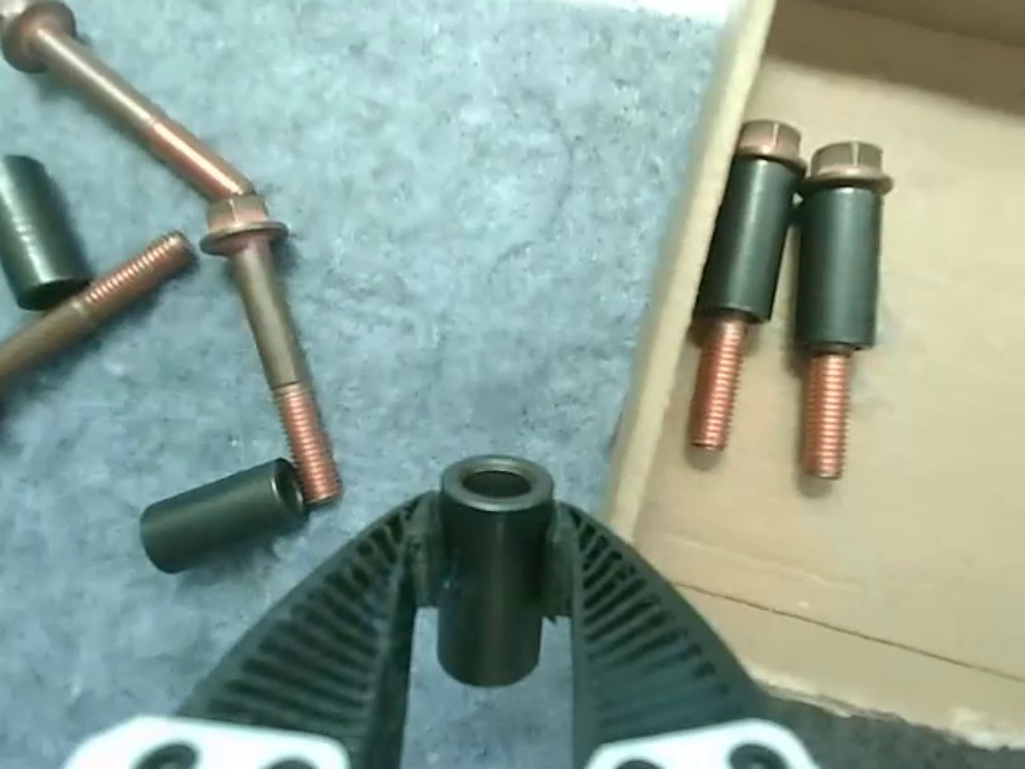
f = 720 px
> What is the longest dimension of the dark sleeve near column 489, row 599 (inches)?
1.5 in
> In this picture, how far from the camera is the dark sleeve near column 489, row 599 (inches)?
4.4 in
> open gripper how much for the dark sleeve near column 489, row 599 (inches)?
0.7 in
